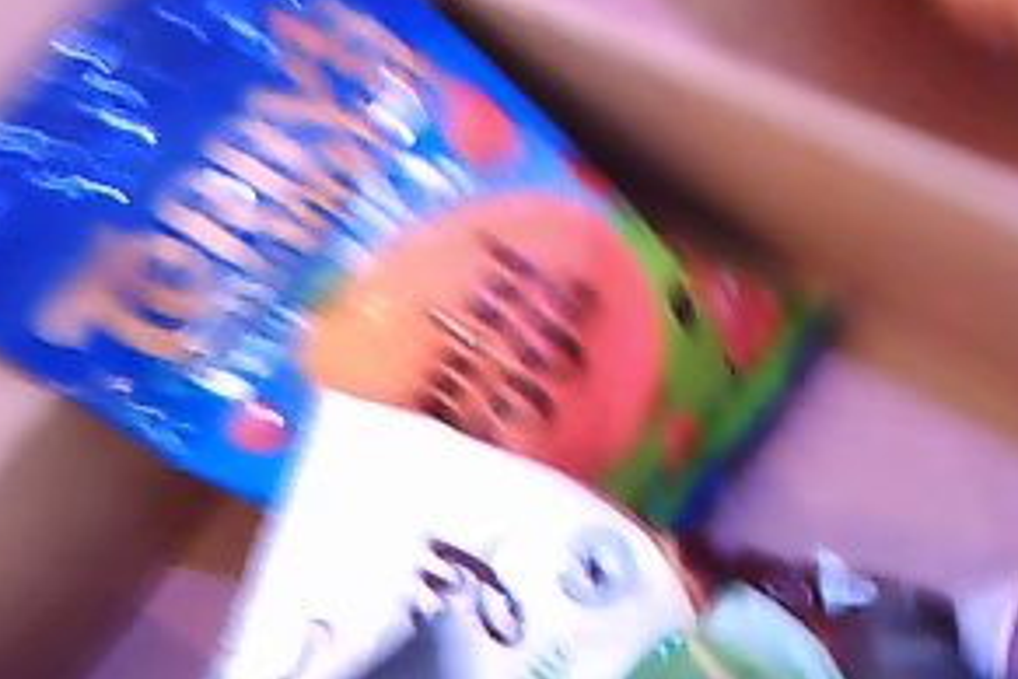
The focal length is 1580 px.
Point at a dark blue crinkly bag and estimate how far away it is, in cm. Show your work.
Pixel: (257, 194)
Edge pixels: (210, 479), (516, 96)
Size in the image = √((516 − 210)² + (479 − 96)²) = 490 px
Real size ≈ 8.2 cm
Distance from the camera = focal length × real size / size in the image = 1580 × 8.2 / 490 = 26.4 cm
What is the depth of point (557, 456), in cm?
25.6
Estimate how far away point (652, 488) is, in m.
0.265
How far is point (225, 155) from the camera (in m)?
0.262
